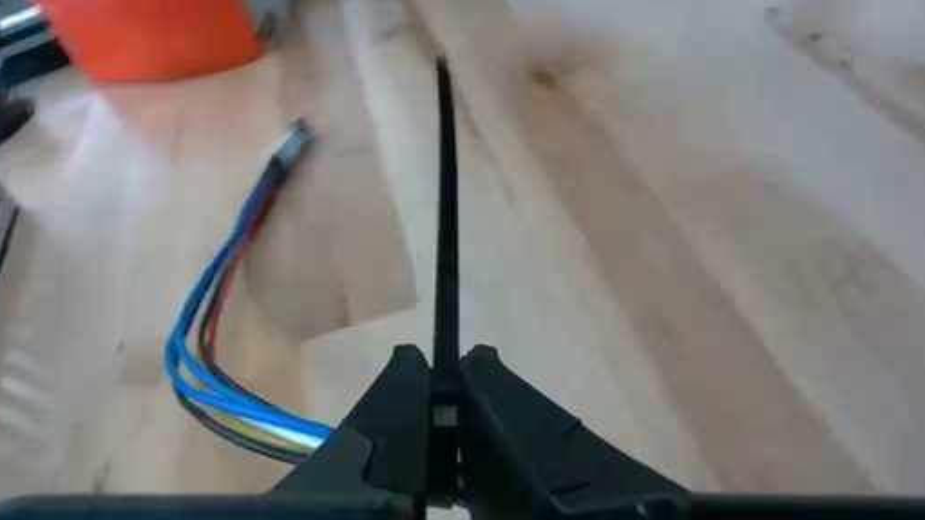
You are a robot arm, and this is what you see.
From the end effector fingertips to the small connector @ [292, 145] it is 19.5 centimetres.
